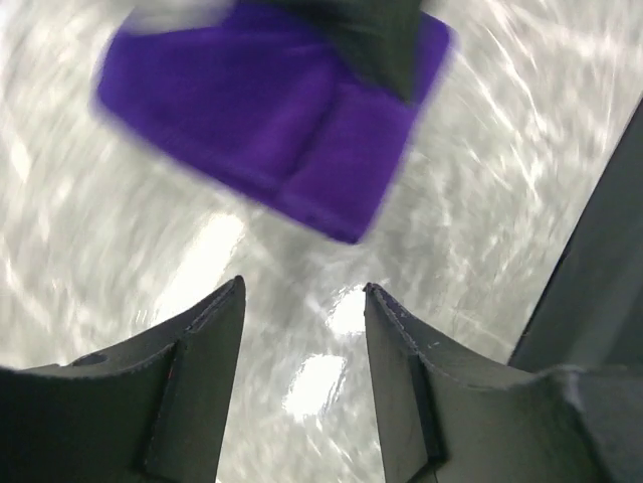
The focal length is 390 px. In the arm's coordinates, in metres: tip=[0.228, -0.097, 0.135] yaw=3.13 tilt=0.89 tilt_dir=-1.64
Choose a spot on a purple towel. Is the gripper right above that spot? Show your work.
Purple towel: at (248, 98)
Going straight down, the gripper lands at: (299, 270)
Gap right in the image ≈ -0.036 m
Gap up in the image ≈ 0.118 m
Image right, in the arm's axes = (cos(yaw), sin(yaw)) = (cos(3.13), sin(3.13)) = (-1.000, 0.012)
Image up, in the arm's axes = (-sin(yaw), cos(yaw)) = (-0.012, -1.000)
Move = gap right * image right + gap up * image up = -0.036 * (-1.000, 0.012) + 0.118 * (-0.012, -1.000) = (0.035, -0.118) m
Target = tip + move = (0.228, -0.097) + (0.035, -0.118) = (0.263, -0.215) m
Distance to move = sqrt(0.035^2 + (-0.118)^2) = 0.123 m
Lined up (within 0.02 m)? 0.123 >= 0.02, so no
